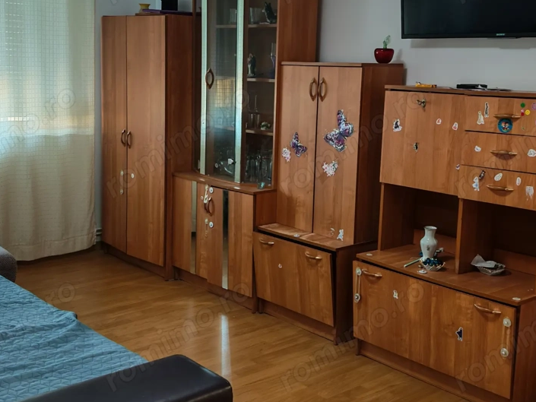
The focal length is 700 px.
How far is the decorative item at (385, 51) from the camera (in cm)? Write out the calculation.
Edge pixels: (387, 35), (387, 64)
Actual size ≈ 15.3 cm
Apparent size = 64 - 35 = 29 px
Distance from the camera = focal length · actual size / apparent size = 700 · 15.3 / 29 = 369.3 cm
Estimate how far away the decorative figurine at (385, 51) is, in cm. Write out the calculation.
Edge pixels: (386, 35), (386, 64)
Actual size ≈ 15.3 cm
Apparent size = 64 - 35 = 29 px
Distance from the camera = focal length · actual size / apparent size = 700 · 15.3 / 29 = 369.3 cm
